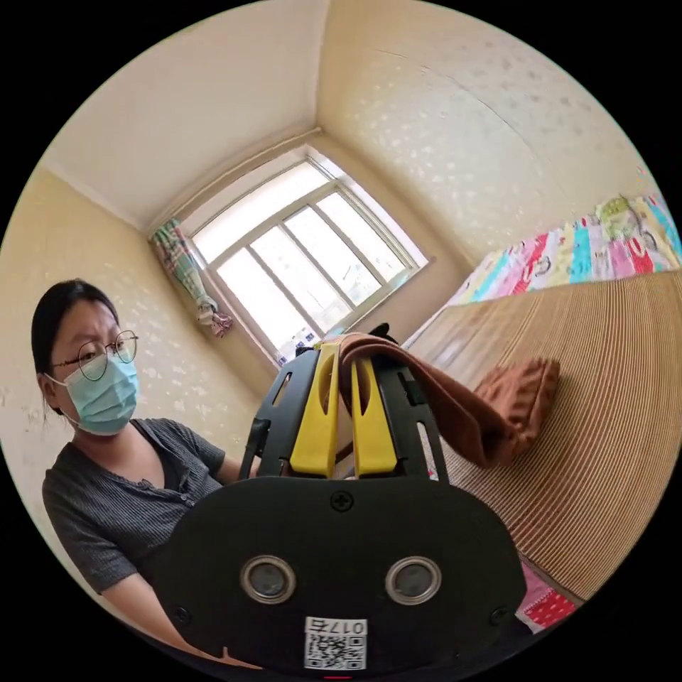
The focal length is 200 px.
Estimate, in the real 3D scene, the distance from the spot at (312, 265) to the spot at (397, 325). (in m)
about 0.99 meters
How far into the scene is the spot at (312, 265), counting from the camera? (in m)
about 1.80 meters
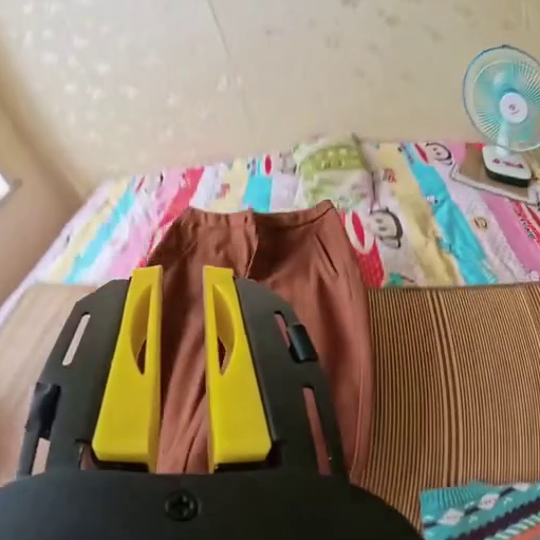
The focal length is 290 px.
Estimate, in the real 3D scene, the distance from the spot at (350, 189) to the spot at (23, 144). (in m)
about 1.88 meters
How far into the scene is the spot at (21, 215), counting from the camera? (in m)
about 1.30 meters
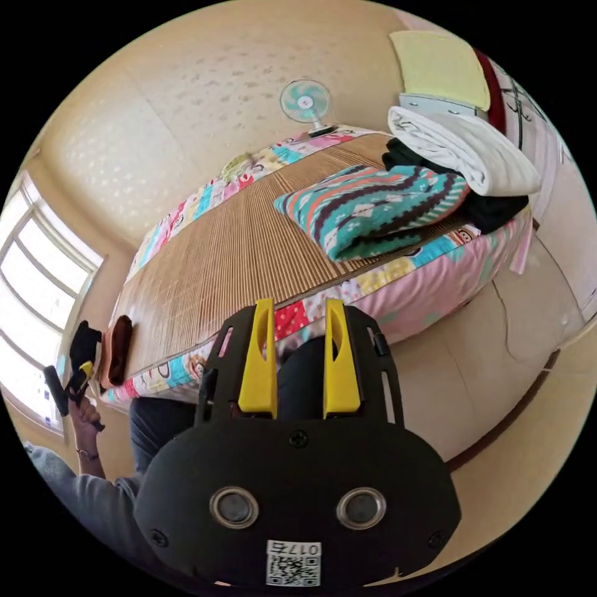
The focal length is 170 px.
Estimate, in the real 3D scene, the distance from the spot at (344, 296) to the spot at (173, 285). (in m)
about 0.59 meters
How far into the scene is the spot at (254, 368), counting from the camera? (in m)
about 0.07 meters
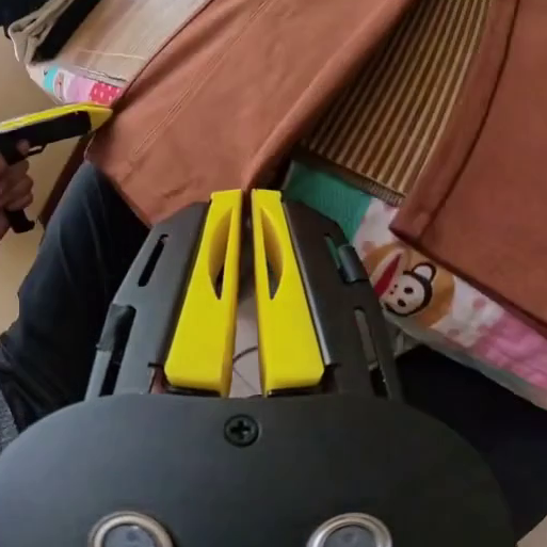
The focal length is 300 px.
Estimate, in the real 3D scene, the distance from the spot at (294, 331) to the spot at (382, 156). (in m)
about 0.15 meters
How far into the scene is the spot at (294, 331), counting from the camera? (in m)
about 0.07 meters
